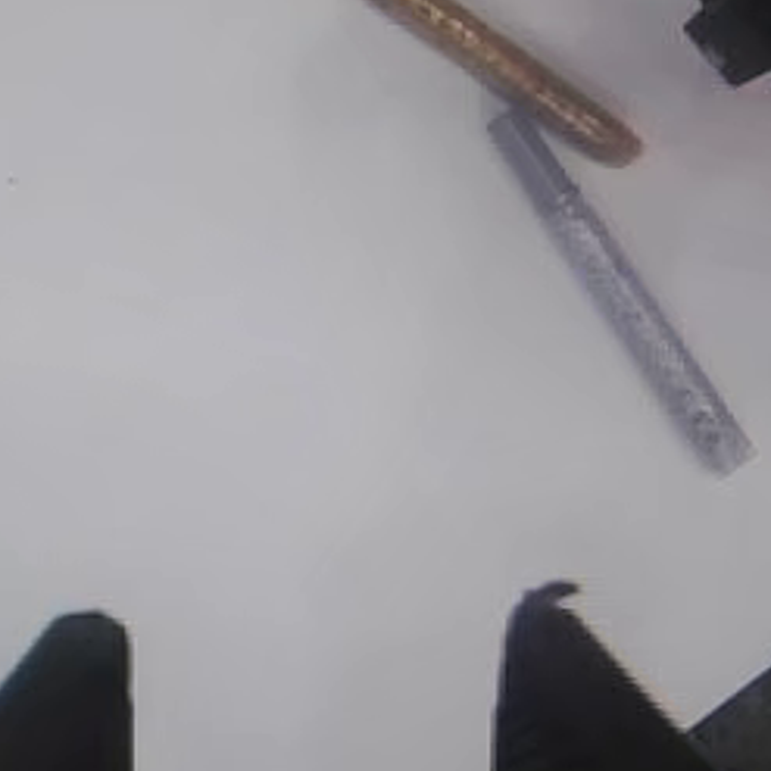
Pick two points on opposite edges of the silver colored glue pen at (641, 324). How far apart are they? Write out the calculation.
Real size ~ 12.8 cm
Opposite edges: (503, 117), (736, 467)
Size in pixels = sqrt((736 - 503)**2 + (467 - 117)**2) = 420 px
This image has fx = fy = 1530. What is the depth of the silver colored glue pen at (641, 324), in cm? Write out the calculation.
Distance from the camera = focal length * real size / size in pixels = 1530 * 12.8 / 420 = 46.6 cm
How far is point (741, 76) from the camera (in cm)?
43.9
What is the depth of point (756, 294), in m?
0.483
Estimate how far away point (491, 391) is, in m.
0.459
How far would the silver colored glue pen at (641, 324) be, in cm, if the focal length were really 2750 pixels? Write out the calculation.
Distance from the camera = focal length * real size / size in pixels = 2750 * 12.8 / 420 = 83.8 cm
